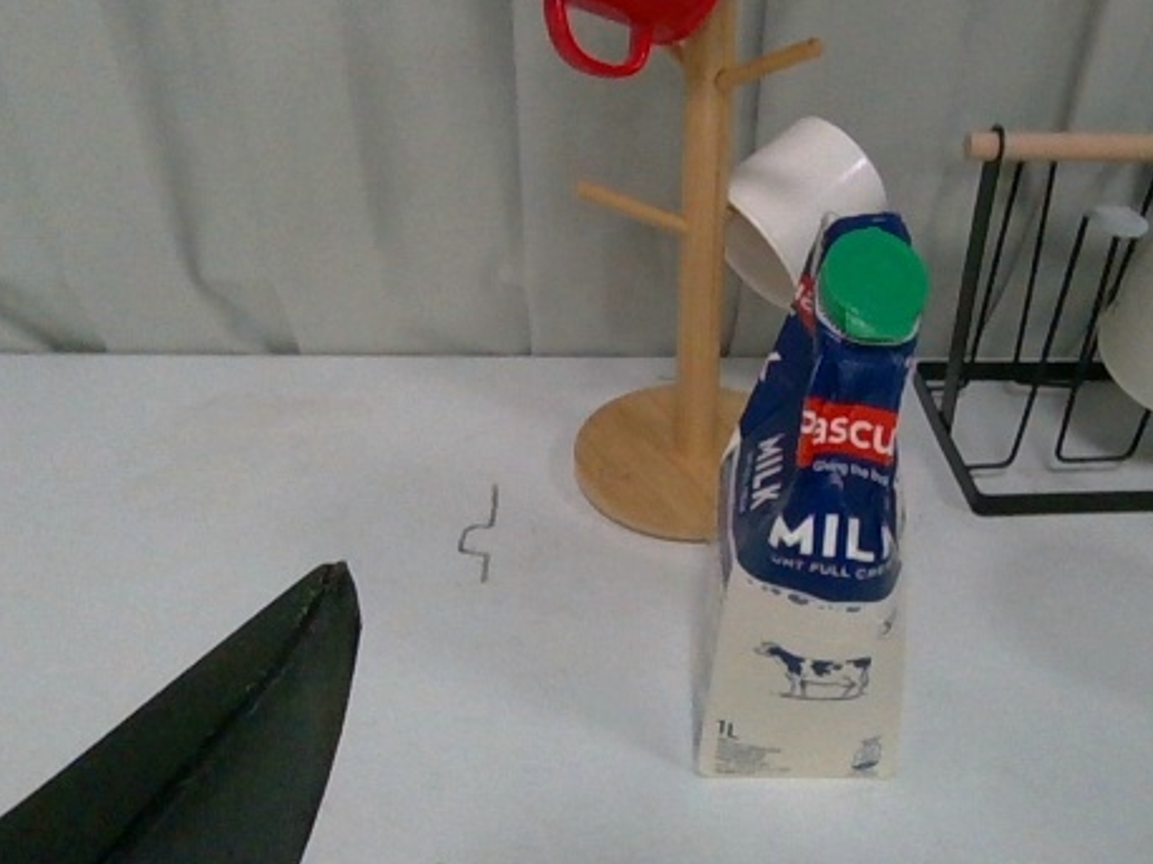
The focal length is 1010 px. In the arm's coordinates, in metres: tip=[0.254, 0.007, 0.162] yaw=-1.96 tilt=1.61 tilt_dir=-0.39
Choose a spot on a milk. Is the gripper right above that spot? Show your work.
Milk: pixel (814, 510)
Where the gripper would land: below the image
Error right in the image ≈ 0.044 m
Error up in the image ≈ 0.172 m
Image right, in the arm's axes = (cos(yaw), sin(yaw)) = (cos(-1.96), sin(-1.96)) = (-0.379, -0.925)
Image up, in the arm's axes = (-sin(yaw), cos(yaw)) = (0.925, -0.379)
Move = error right × image right + error up × image up = 0.044 × (-0.379, -0.925) + 0.172 × (0.925, -0.379) = (0.142, -0.106) m
New position = tip + move = (0.254, 0.007) + (0.142, -0.106) = (0.396, -0.099) m
Length of the move = √(0.142² + (-0.106)²) = 0.177 m
Lined up (within 0.02 m)? 0.177 ≥ 0.02, so no
